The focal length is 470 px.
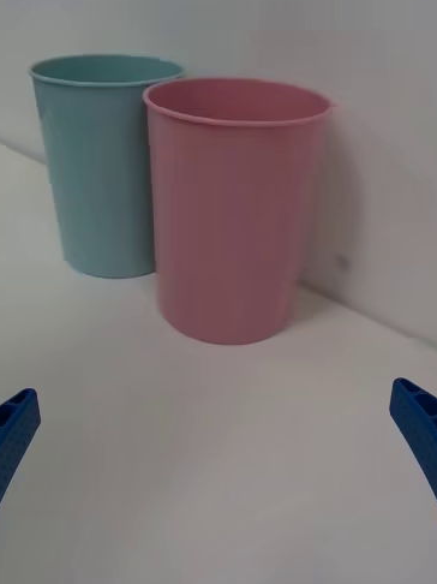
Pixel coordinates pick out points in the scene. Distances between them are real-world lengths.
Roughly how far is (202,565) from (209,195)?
0.854 feet

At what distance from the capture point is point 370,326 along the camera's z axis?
0.503 meters

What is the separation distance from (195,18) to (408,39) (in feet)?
0.775

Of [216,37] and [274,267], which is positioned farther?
[216,37]

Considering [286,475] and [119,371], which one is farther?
[119,371]

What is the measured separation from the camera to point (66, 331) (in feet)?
1.561

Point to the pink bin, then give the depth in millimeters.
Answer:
[234,212], 383 millimeters

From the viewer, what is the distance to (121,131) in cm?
44.9

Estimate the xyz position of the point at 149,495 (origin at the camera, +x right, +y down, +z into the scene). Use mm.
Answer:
(-49, 143, 340)

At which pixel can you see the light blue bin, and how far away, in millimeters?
(105, 164), 466 millimeters

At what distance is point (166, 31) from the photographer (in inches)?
20.81

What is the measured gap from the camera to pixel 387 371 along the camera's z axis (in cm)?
45.1

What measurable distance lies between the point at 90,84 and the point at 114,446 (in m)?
0.315

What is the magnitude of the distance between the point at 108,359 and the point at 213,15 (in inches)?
14.56

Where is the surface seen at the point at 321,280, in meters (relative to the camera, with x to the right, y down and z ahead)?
(0.117, -0.014, 0.542)

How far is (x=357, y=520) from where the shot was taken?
13.08 inches

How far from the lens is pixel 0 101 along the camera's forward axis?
2.783ft

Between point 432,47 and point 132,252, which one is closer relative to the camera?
point 432,47

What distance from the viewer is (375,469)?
365 mm
